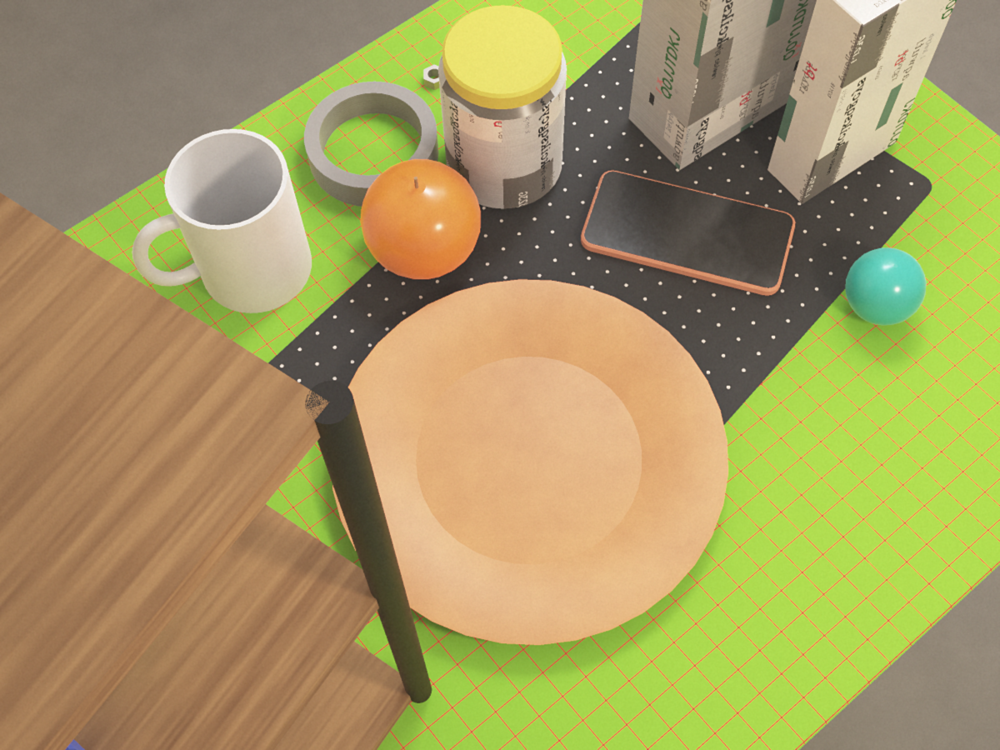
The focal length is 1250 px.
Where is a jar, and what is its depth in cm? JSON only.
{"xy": [503, 104], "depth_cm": 81.7}
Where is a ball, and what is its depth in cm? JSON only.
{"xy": [886, 286], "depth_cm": 83.1}
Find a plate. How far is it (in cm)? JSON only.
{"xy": [540, 459], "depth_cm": 82.6}
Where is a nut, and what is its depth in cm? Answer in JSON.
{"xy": [430, 73], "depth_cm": 97.8}
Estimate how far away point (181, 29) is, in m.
1.958
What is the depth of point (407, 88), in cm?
94.6
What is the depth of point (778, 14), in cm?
84.7
